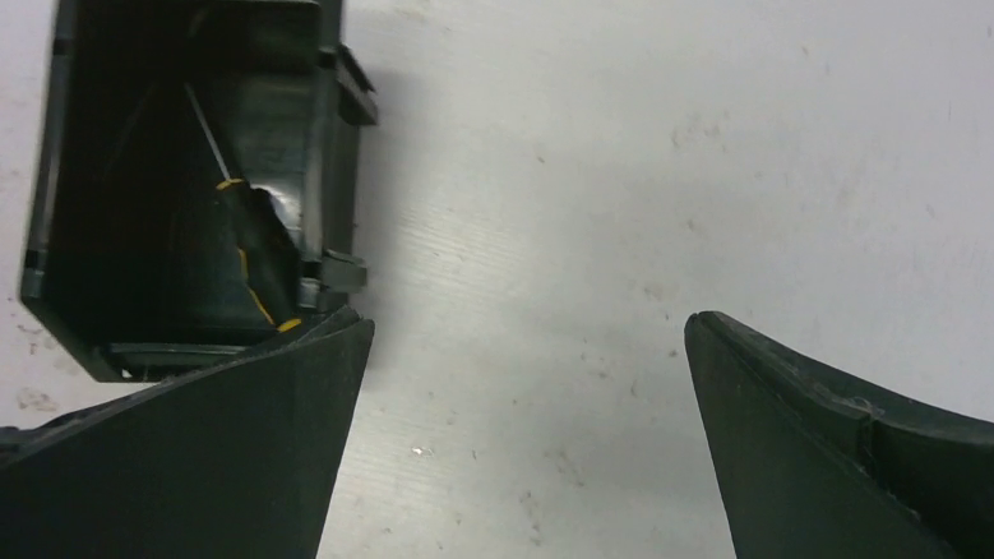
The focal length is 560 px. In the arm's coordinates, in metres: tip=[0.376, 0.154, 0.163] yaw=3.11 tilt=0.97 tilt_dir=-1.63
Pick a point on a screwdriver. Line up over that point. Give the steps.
Screwdriver: pixel (264, 245)
Spot straight below the gripper: (516, 313)
Offset right in the image ≈ -0.128 m
Offset up in the image ≈ 0.033 m
Image right, in the arm's axes = (cos(yaw), sin(yaw)) = (cos(3.11), sin(3.11)) = (-1.000, 0.032)
Image up, in the arm's axes = (-sin(yaw), cos(yaw)) = (-0.032, -1.000)
Move = offset right · image right + offset up · image up = -0.128 · (-1.000, 0.032) + 0.033 · (-0.032, -1.000) = (0.127, -0.037) m
New position = tip + move = (0.376, 0.154) + (0.127, -0.037) = (0.503, 0.117) m
Length of the move = √(0.127² + (-0.037)²) = 0.132 m
Lined up to begin with (within 0.02 m)? 0.132 ≥ 0.02, so no
